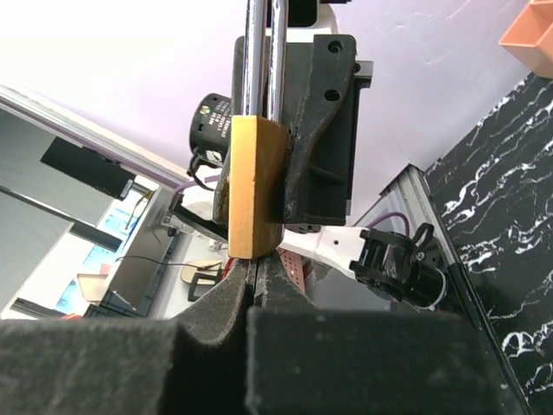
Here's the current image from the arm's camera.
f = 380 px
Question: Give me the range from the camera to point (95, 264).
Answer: It's 2.782m away.

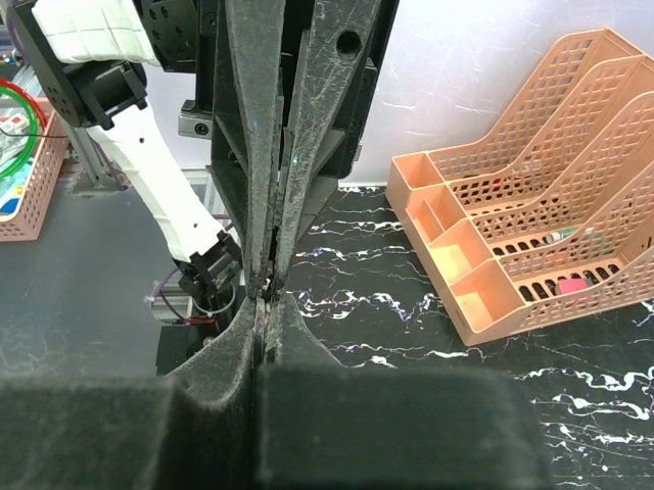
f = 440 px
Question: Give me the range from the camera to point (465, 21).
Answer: It's 0.679m away.

